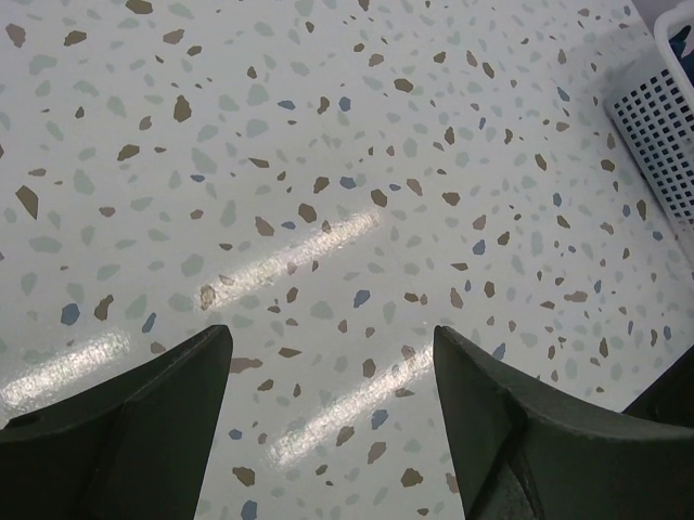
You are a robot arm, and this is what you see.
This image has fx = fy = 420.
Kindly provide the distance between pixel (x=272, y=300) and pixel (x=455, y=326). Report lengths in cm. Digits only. 17.1
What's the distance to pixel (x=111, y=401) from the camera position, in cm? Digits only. 8.1
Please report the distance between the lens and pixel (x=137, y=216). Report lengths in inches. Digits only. 13.0
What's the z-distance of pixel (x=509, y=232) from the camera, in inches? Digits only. 17.1
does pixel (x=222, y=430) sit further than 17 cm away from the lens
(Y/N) Y
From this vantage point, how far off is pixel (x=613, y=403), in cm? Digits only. 43.0
